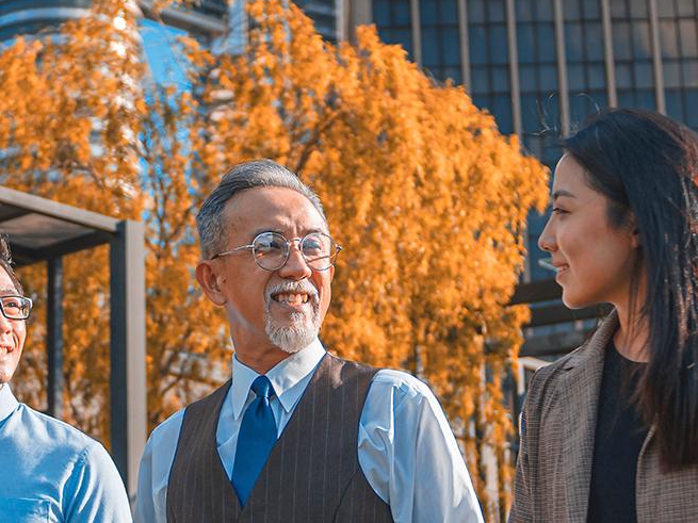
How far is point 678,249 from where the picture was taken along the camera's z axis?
8.37ft

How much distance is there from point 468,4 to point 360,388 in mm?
76578

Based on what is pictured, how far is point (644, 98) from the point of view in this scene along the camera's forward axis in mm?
79768

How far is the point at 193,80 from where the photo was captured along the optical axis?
15.6m

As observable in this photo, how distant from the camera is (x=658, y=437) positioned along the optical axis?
2.49 m

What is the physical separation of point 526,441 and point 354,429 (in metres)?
0.34

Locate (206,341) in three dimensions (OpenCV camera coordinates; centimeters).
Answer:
(-110, 61, 1371)

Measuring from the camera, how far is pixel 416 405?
3115 millimetres

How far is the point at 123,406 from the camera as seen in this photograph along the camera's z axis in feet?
30.3

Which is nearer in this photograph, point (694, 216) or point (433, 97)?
point (694, 216)

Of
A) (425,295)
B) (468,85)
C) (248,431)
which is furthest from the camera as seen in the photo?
(468,85)

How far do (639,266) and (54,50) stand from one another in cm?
1311

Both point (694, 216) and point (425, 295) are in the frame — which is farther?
point (425, 295)

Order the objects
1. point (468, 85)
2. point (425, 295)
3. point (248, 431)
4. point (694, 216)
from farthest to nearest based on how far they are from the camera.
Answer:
point (468, 85) > point (425, 295) > point (248, 431) > point (694, 216)

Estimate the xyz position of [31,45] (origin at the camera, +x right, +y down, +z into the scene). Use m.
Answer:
(-2.74, -1.87, 15.34)

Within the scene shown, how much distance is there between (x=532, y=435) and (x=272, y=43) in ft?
43.0

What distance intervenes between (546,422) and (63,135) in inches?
477

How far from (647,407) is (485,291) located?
12586 millimetres

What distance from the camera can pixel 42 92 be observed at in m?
14.7

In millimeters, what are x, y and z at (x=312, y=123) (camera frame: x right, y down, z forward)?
(-311, -1172, 15233)

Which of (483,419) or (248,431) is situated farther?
(483,419)

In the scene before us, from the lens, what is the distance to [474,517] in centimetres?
301

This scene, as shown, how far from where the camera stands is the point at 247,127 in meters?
14.9
